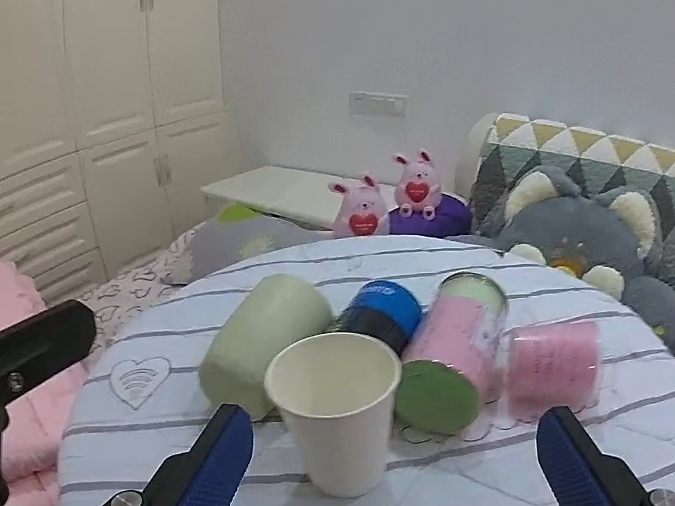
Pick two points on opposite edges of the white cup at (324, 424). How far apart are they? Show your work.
Physical size ≈ 9.5 cm
Opposite edges: (315, 484), (339, 332)
Apparent size = sqrt((339 - 315)^2 + (484 - 332)^2) = 154 px
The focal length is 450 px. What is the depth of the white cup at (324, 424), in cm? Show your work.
Depth = focal length * physical size / apparent size = 450 * 9.5 / 154 = 27.8 cm
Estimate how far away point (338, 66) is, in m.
1.487
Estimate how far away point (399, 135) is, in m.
1.471
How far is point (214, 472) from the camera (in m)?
0.089
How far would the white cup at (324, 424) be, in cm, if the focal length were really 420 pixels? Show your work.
Depth = focal length * physical size / apparent size = 420 * 9.5 / 154 = 25.9 cm
